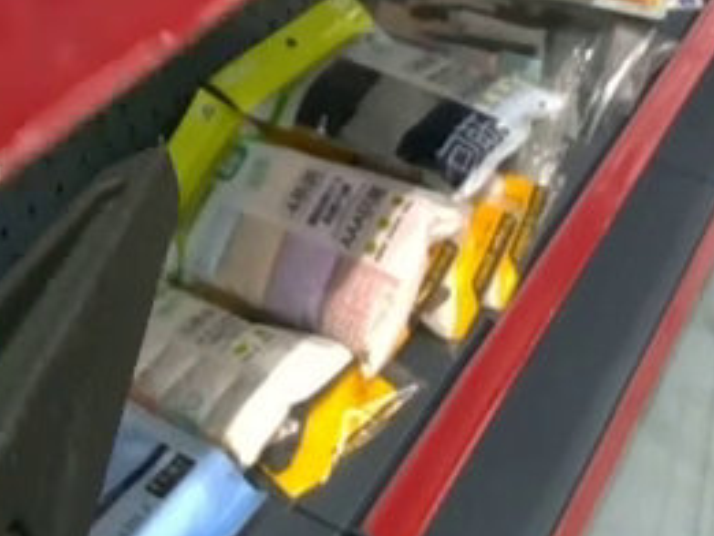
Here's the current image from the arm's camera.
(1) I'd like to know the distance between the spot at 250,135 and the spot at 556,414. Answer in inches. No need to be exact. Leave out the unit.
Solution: 21
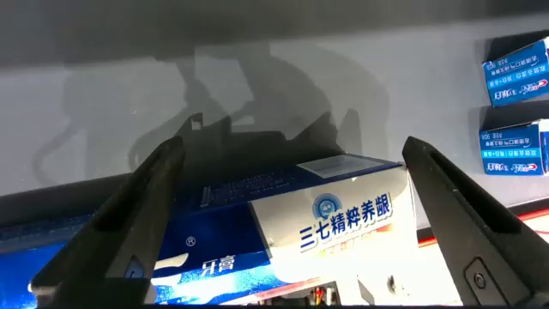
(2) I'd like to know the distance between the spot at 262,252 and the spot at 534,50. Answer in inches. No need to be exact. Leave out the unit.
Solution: 8
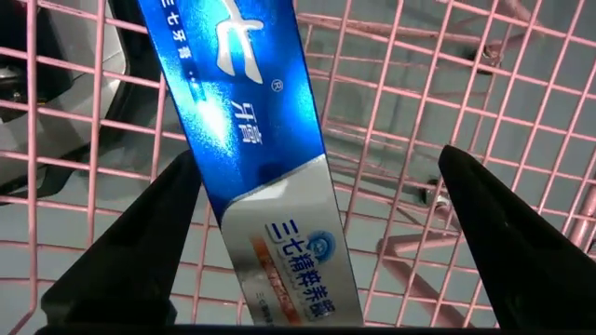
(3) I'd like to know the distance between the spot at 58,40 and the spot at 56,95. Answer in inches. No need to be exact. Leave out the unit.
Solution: 3
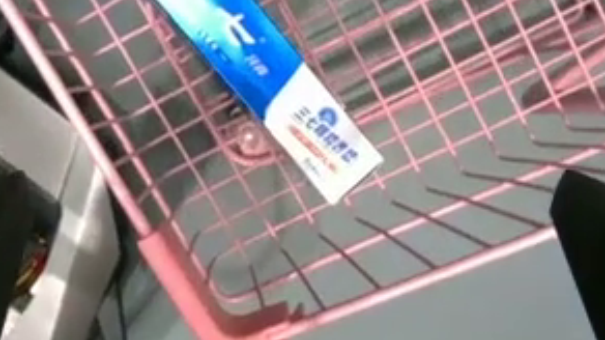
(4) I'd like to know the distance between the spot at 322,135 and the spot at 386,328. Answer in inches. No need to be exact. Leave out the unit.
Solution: 29
